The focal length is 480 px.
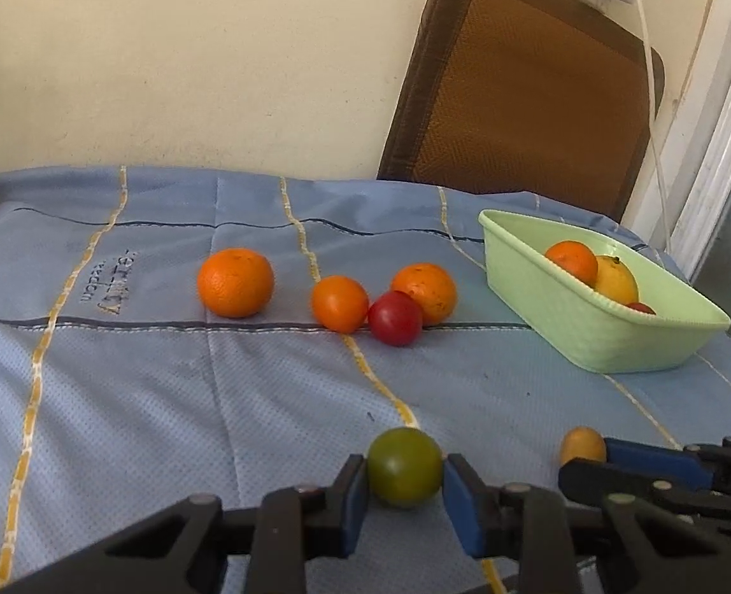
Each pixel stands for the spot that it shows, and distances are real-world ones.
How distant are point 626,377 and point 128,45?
19.22 inches

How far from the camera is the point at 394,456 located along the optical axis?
0.464 feet

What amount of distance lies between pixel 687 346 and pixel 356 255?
0.249 meters

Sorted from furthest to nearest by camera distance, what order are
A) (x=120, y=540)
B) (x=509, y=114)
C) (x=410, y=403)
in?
(x=509, y=114), (x=410, y=403), (x=120, y=540)

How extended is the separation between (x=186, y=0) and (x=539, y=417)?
43.7 cm

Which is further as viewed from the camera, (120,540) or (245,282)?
(245,282)

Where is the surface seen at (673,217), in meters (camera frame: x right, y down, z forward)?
(0.451, -0.133, 0.594)

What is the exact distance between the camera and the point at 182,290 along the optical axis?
0.255 meters

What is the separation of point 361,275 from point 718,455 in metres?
0.239

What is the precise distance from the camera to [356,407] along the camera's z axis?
196mm

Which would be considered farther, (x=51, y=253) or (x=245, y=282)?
(x=51, y=253)

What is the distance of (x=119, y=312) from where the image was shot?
0.730ft

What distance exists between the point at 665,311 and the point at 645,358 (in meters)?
0.113

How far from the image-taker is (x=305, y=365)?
216 mm

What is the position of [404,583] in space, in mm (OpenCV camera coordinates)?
(10, 87, 126)

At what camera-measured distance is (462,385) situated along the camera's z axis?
0.228m

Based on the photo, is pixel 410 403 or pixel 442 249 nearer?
pixel 410 403

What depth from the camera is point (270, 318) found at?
0.813ft

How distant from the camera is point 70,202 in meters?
0.355

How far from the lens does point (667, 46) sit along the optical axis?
0.505m

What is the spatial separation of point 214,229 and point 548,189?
405 mm

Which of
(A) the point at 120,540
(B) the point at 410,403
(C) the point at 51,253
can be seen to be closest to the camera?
(A) the point at 120,540

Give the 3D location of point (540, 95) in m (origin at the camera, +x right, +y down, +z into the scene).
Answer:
(0.189, -0.233, 0.478)
